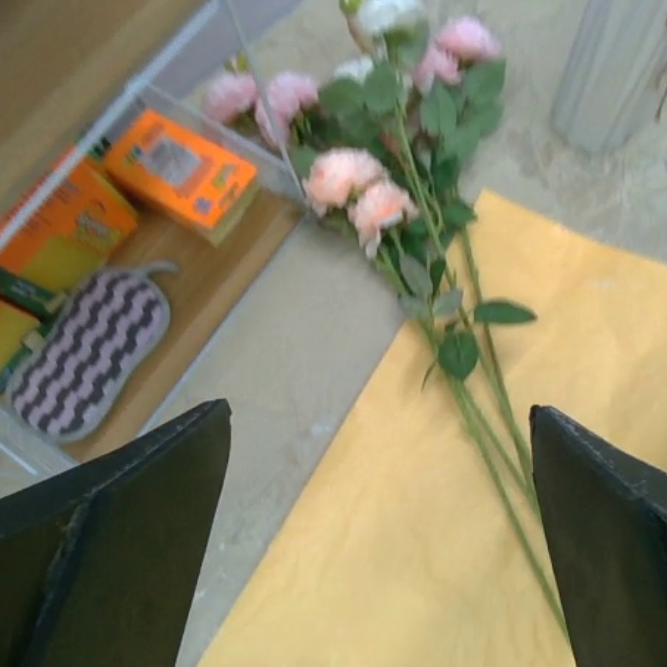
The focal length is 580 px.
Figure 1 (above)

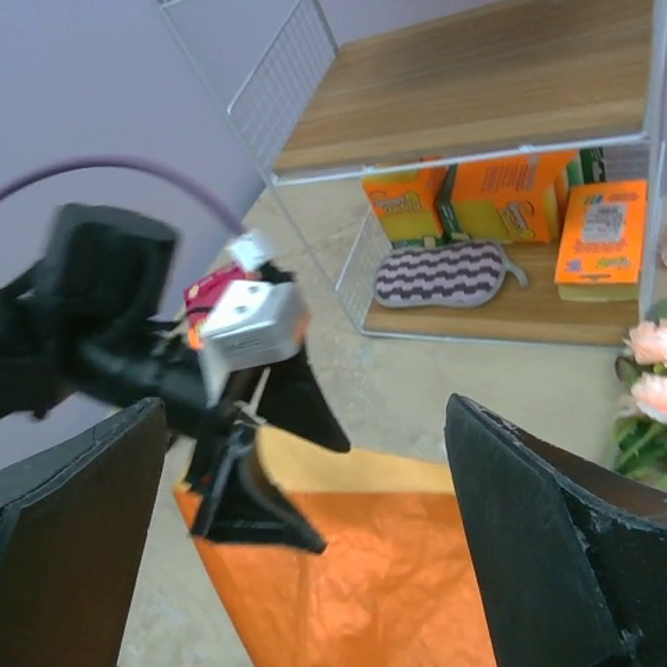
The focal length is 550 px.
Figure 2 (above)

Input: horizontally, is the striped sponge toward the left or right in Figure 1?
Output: Left
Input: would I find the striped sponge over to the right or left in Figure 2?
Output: Right
